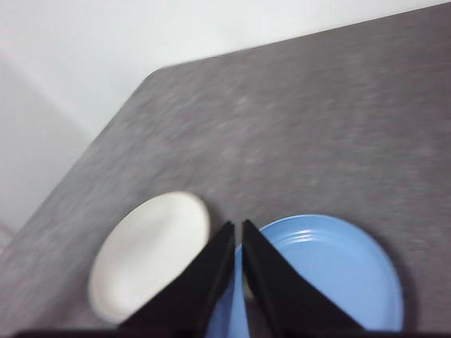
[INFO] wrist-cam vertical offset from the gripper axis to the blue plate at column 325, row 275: down 8 inches
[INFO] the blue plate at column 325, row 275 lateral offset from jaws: right 4 inches
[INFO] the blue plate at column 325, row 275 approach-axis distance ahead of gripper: 8 inches
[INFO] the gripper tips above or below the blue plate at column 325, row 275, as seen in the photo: above
